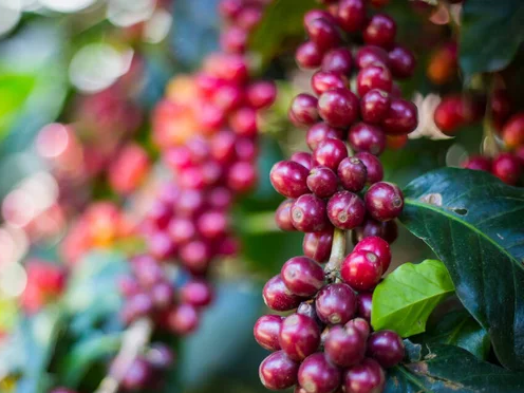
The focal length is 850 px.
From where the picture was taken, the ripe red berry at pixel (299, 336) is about 283 millimetres away.
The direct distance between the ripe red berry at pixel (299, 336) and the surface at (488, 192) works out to 95 millimetres.
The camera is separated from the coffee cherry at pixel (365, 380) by 276 millimetres.
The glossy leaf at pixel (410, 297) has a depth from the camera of 300 millimetres.
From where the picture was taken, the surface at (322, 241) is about 319 millimetres away.
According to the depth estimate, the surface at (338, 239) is 312 millimetres from the camera.
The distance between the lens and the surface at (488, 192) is 317 millimetres.
